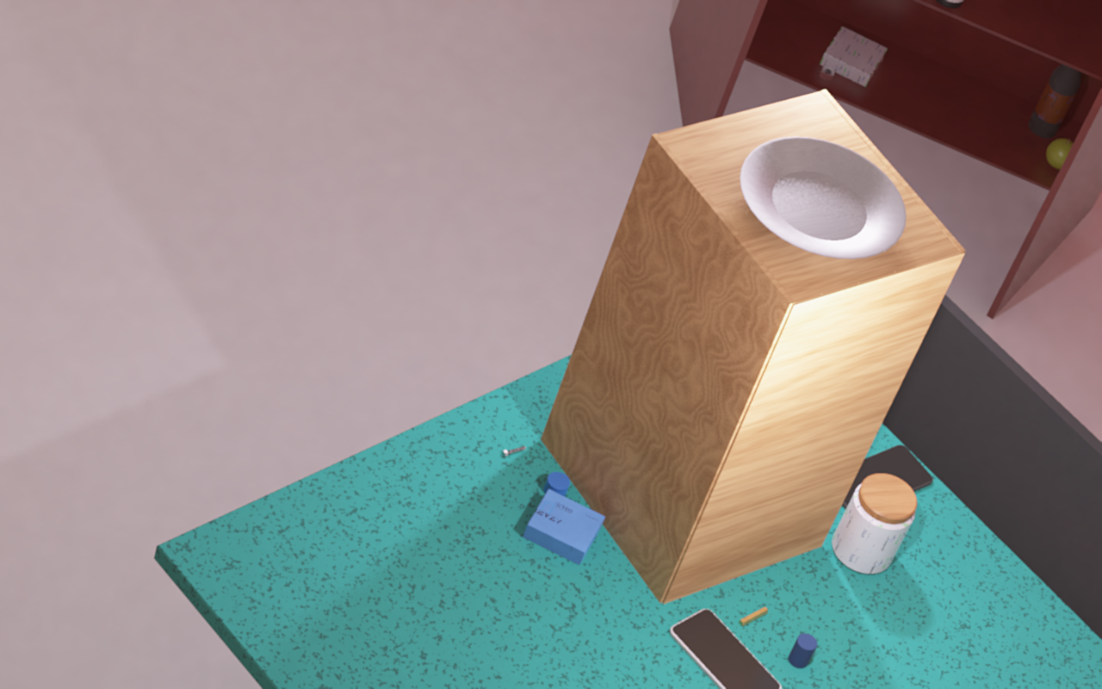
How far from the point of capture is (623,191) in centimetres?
539.9

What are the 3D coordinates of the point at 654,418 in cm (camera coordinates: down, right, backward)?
(9.6, 13.5, -376.9)

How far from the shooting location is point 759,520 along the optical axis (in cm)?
384.5

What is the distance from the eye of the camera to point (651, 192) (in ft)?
11.97

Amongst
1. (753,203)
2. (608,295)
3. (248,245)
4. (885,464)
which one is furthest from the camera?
(248,245)

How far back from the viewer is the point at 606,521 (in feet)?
12.90

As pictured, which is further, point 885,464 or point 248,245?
point 248,245

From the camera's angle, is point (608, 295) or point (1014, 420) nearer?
point (608, 295)

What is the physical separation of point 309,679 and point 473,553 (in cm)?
32.2

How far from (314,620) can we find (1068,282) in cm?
228.6

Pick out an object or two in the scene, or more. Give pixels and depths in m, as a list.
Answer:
- cylinder (802, 650): 3.825 m
- jar (875, 524): 3.923 m

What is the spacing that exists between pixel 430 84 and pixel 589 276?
0.54 m

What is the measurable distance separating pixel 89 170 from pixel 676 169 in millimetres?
1788

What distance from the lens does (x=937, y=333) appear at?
424.7 cm

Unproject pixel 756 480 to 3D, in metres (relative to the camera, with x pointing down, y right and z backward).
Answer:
(0.176, 0.266, -3.751)

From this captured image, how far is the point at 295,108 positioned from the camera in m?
5.33

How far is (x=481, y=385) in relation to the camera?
16.295 feet

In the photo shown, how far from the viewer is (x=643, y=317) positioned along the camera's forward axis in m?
3.73
